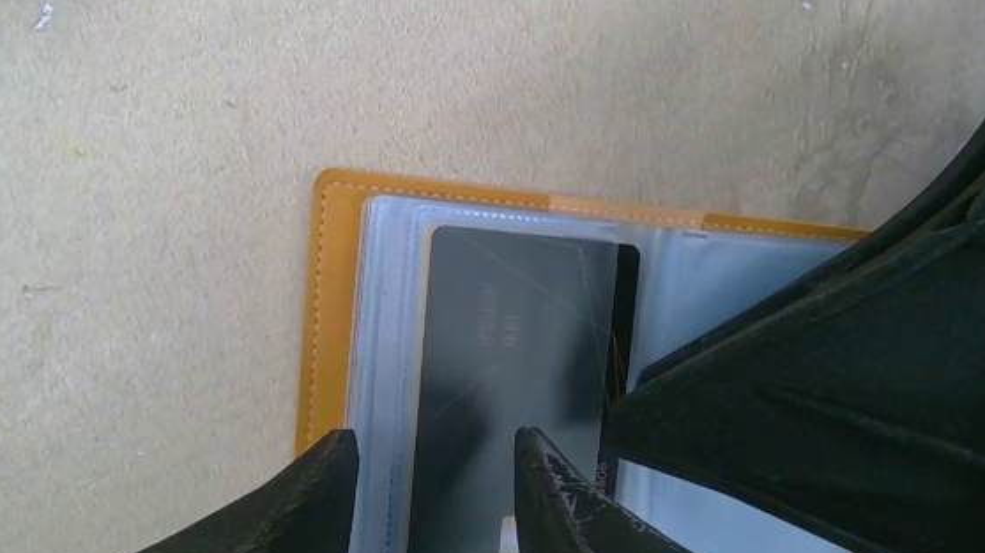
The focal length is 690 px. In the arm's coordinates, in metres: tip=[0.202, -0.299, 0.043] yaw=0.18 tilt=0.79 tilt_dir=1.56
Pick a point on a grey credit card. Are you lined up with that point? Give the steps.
Grey credit card: at (527, 313)
Where the gripper would land, going straight down: (418, 420)
Error right in the image: about 0.028 m
Error up in the image: about 0.027 m
Image right, in the arm's axes = (cos(yaw), sin(yaw)) = (cos(0.18), sin(0.18)) = (0.984, 0.179)
Image up, in the arm's axes = (-sin(yaw), cos(yaw)) = (-0.179, 0.984)
Move = error right * image right + error up * image up = 0.028 * (0.984, 0.179) + 0.027 * (-0.179, 0.984) = (0.023, 0.032) m
New position = tip + move = (0.202, -0.299) + (0.023, 0.032) = (0.225, -0.267) m
Length of the move = sqrt(0.023^2 + 0.032^2) = 0.039 m
Lined up (within 0.02 m)? 0.039 >= 0.02, so no
